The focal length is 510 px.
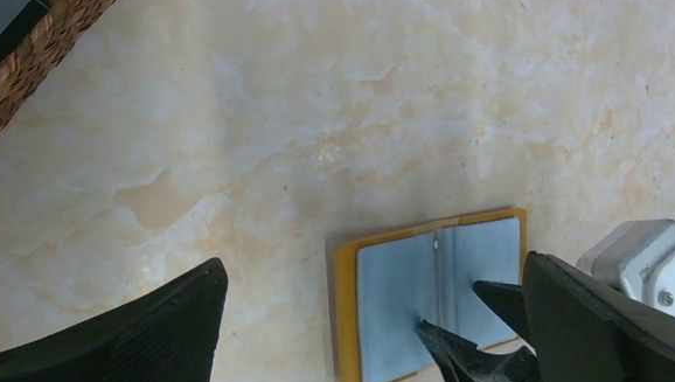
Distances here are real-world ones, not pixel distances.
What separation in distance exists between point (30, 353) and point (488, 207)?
322 mm

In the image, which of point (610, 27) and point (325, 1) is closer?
point (325, 1)

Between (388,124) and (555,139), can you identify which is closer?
(388,124)

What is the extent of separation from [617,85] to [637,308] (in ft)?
1.183

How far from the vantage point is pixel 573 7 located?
376mm

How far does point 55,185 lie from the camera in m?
0.253

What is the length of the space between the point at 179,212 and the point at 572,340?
0.715ft

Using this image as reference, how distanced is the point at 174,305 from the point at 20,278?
18.4cm

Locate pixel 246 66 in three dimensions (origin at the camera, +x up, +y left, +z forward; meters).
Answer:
(0.068, 0.049, 0.283)

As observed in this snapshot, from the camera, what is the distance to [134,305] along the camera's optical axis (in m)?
0.107

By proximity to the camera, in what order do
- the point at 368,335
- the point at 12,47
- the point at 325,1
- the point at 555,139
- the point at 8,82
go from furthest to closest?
the point at 555,139 > the point at 368,335 > the point at 325,1 > the point at 12,47 > the point at 8,82

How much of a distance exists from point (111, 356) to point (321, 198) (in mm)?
227

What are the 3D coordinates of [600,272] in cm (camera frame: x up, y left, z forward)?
(-3.2, -10.2, 18.7)

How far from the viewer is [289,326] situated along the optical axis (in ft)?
1.014

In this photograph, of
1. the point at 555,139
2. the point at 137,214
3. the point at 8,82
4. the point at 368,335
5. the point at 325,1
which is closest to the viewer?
the point at 8,82

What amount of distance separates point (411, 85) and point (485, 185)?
93 mm

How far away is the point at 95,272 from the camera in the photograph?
264 millimetres

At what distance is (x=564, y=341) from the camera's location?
0.114 m

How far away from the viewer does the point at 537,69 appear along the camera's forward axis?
0.367 metres

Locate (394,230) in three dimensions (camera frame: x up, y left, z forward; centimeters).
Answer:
(-2.6, -3.8, 33.2)

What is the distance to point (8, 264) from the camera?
0.249 metres

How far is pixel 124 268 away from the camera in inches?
10.60

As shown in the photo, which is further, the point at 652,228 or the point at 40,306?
the point at 40,306
